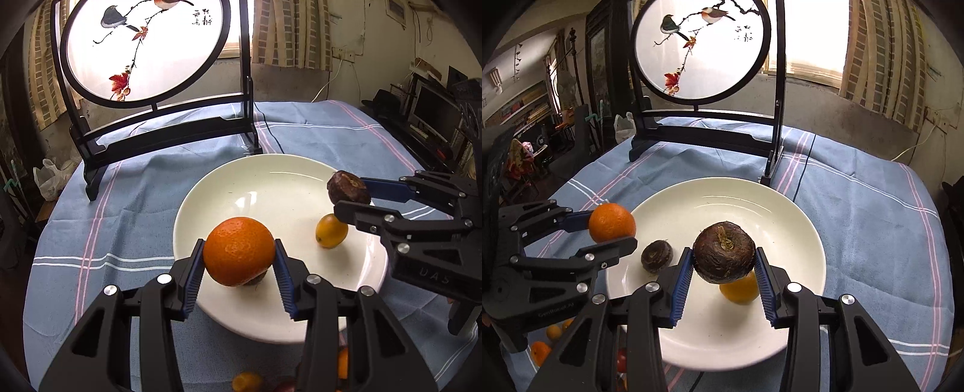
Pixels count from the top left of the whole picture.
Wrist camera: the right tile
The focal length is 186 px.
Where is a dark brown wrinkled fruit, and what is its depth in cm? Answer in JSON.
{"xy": [724, 251], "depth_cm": 10.9}
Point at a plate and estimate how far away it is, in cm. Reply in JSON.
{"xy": [783, 211], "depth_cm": 24.6}
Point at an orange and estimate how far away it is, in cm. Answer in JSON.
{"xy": [612, 222], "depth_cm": 13.2}
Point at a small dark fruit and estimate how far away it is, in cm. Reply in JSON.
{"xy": [656, 256], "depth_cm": 19.6}
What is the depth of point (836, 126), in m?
0.779
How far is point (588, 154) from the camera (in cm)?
149.0
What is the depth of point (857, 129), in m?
0.714
